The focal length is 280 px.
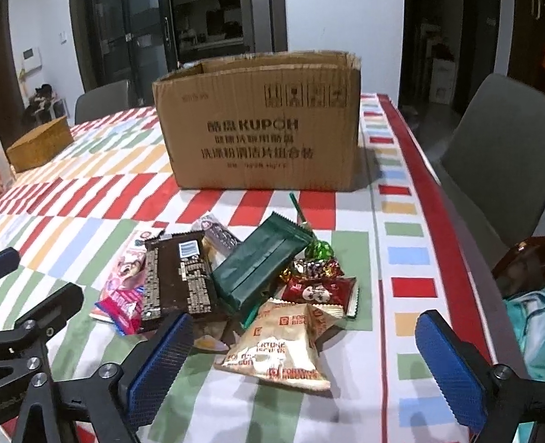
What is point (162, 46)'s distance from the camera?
1484mm

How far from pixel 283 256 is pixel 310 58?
29.7cm

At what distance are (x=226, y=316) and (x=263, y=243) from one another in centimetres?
6.9

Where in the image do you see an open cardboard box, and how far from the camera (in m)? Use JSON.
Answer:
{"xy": [264, 125], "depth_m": 0.289}

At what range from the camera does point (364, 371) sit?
0.169m

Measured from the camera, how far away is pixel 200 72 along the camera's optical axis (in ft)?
1.270

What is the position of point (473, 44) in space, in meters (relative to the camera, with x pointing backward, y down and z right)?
(-2.087, -2.039, 2.164)

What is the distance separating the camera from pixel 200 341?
18.2 cm

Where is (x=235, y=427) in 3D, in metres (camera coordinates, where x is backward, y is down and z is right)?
(-0.147, 0.133, -0.028)

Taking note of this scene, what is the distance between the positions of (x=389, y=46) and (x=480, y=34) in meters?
2.019

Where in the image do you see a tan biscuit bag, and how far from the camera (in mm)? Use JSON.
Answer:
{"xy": [278, 348], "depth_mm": 153}

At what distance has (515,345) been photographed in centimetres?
14.8

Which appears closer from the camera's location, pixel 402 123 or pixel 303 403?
pixel 303 403

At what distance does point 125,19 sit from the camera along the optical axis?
1367 millimetres

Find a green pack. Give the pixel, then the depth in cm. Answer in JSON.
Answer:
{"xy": [259, 261], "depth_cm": 22.1}

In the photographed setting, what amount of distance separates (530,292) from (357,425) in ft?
1.377

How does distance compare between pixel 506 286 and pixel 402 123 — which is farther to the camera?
pixel 402 123

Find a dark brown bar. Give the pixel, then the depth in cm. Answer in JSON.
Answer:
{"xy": [177, 274], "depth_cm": 20.8}

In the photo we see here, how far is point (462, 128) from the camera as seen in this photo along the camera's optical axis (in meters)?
0.670

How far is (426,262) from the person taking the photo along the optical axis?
0.234 m

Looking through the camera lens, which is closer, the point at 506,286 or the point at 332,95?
the point at 332,95
